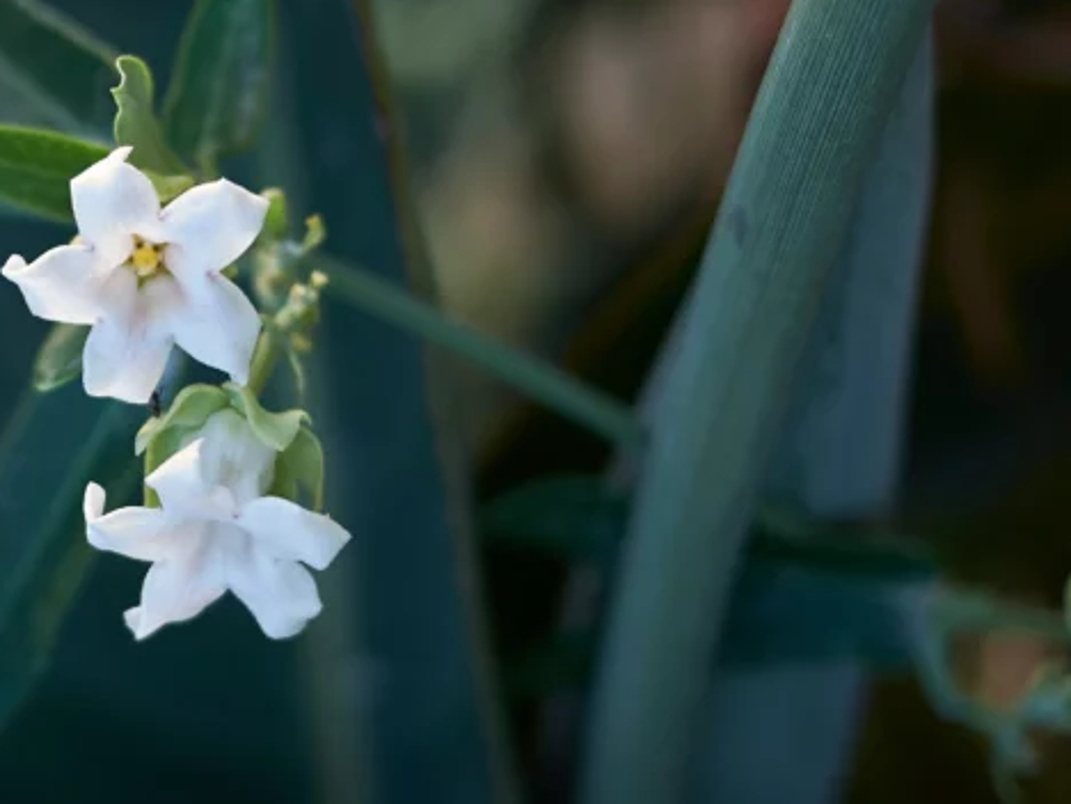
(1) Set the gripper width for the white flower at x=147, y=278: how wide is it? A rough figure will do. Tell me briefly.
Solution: The true width of the white flower at x=147, y=278 is 1 inch.
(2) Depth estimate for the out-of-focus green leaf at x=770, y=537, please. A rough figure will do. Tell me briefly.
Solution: The out-of-focus green leaf at x=770, y=537 lies at roughly 12 inches from the camera.
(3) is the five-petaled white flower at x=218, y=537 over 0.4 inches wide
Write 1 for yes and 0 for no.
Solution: 1
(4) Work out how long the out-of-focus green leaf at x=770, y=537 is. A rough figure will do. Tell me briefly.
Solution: The physical length of the out-of-focus green leaf at x=770, y=537 comes to roughly 2 inches.
